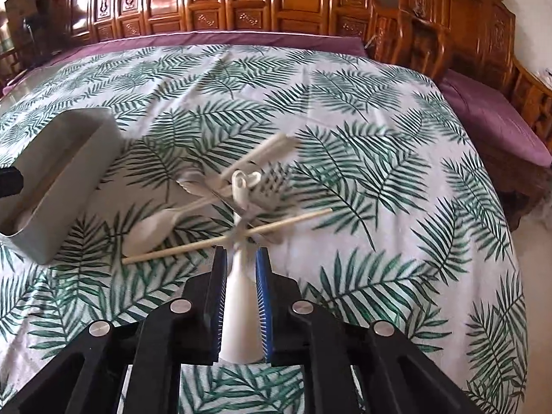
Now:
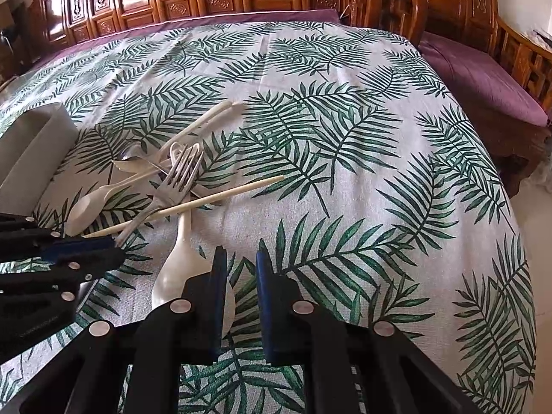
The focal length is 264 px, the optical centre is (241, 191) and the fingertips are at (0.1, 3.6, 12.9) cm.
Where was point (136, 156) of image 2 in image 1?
[199, 180]
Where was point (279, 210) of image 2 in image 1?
[335, 242]
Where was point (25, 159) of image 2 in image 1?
[74, 165]
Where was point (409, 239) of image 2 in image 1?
[435, 272]
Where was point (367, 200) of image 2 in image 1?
[404, 237]
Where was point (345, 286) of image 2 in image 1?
[387, 309]
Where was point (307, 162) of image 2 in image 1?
[356, 200]
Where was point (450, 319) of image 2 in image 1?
[462, 337]
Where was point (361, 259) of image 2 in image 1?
[399, 287]
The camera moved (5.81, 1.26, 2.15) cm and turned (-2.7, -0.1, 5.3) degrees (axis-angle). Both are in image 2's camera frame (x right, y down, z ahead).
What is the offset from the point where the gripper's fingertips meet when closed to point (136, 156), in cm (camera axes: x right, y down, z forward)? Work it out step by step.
In image 1: (199, 180)
Lens distortion: too large to triangulate
Depth by eye ≈ 24.9 cm
Right of the camera ≈ -10.5 cm
Down from the camera ≈ -3.5 cm
From the fingertips = (right, down, depth) - fingertips = (-10.5, -3.5, 24.9) - (0.1, 3.6, 12.9) = (-10.6, -7.1, 12.0) cm
Between the fingers? no
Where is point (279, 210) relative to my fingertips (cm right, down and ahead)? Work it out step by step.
In image 1: (335, 242)
Lens distortion: too large to triangulate
Depth by eye ≈ 20.0 cm
Right of the camera = (x - centre x) * depth / focal length = (279 - 241) * 20.0 / 264 = 2.9 cm
Down from the camera = (y - centre y) * depth / focal length = (210 - 191) * 20.0 / 264 = 1.4 cm
From the fingertips = (right, down, depth) - fingertips = (2.9, 1.4, 20.0) - (0.1, 3.6, 12.9) = (2.8, -2.2, 7.1) cm
Between the fingers? no
